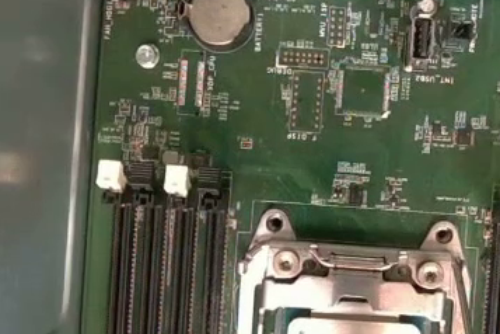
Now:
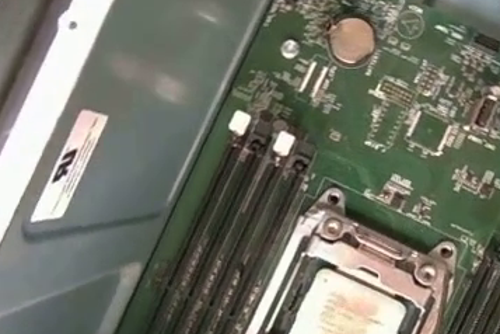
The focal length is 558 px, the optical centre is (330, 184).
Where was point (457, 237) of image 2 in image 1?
[451, 212]
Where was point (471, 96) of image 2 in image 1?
[398, 26]
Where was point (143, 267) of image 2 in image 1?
out of view
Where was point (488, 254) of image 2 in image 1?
[498, 219]
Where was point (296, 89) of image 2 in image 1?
[175, 103]
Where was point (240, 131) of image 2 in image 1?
[115, 185]
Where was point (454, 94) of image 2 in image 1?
[377, 32]
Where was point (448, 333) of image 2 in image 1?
out of view
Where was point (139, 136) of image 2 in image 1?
out of view
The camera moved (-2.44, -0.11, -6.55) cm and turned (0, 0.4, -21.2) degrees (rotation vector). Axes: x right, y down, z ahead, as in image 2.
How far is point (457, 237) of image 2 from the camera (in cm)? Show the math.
Match in image 1: (451, 212)
Lens distortion: small
Without the rotation = (451, 212) rotated by (0, -0.4, 21.2) degrees = (429, 253)
Disparity in x = 429 - 457 = -28 px
Pixels from centre = 429 - 330 = 99 px
Depth = (focal length * move right - pixels from centre * move ahead) / disparity = (558 * (-2.44) - 99 * (-6.55)) / (-28) = (-1361.52 - (-648.45)) / (-28) = -713.07 / (-28) = 25.5 cm
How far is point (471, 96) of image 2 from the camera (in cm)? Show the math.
Match in image 1: (398, 26)
Lens distortion: small
Without the rotation = (398, 26) rotated by (0, -0.4, 21.2) degrees = (447, 61)
Disparity in y = 61 - 96 = -35 px
Pixels from centre = 61 - 184 = -123 px
Depth = (focal length * move down - pixels from centre * move ahead) / disparity = (558 * (-0.11) - (-123) * (-6.55)) / (-35) = (-61.38 - 805.65) / (-35) = -867.03 / (-35) = 24.8 cm
